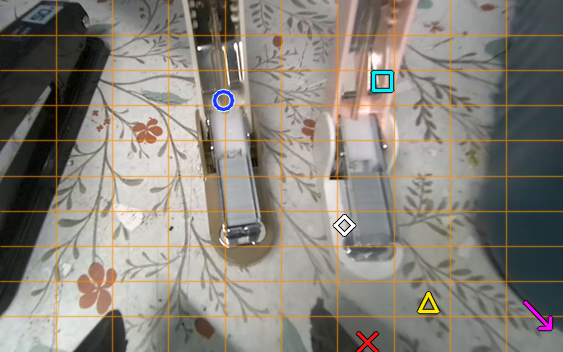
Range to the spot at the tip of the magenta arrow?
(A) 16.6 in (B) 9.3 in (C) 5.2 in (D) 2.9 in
C
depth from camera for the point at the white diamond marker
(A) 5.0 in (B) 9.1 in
A
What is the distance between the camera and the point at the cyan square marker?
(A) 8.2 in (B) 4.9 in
B
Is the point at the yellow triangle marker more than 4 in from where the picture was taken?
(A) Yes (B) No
A
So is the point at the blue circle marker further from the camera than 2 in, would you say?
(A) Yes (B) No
A
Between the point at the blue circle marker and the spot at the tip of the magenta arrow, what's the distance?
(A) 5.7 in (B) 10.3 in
A
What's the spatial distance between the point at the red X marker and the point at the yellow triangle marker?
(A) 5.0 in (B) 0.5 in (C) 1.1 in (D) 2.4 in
C
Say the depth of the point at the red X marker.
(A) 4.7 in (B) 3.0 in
A
